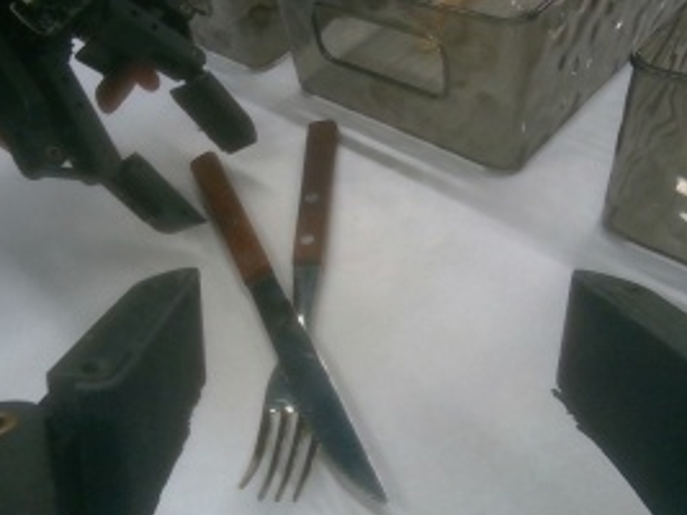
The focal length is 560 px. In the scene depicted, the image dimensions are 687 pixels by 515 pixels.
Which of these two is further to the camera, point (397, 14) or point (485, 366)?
point (397, 14)

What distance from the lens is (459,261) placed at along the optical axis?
23.7cm

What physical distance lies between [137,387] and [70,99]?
17.8 centimetres

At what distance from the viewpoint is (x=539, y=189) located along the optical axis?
0.256m

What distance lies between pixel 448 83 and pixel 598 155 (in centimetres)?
8.0

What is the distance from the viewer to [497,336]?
0.210 m

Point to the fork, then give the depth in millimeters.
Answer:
[312, 202], 263 millimeters

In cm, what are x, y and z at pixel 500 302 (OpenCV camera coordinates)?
(6.1, 1.8, 22.0)

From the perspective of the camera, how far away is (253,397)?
210 mm

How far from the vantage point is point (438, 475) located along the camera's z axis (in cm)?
18.0

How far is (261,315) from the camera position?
0.229 metres

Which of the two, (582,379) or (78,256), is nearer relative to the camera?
(582,379)

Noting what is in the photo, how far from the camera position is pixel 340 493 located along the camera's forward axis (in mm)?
182

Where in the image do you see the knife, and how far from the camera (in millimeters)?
[238,230], 257 millimeters

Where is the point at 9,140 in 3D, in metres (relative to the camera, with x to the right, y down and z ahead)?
(-0.123, -0.043, 0.202)

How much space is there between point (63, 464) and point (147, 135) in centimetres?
30.6

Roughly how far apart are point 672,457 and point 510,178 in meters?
0.204

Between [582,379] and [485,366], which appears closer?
[582,379]

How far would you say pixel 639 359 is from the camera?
7.9 cm
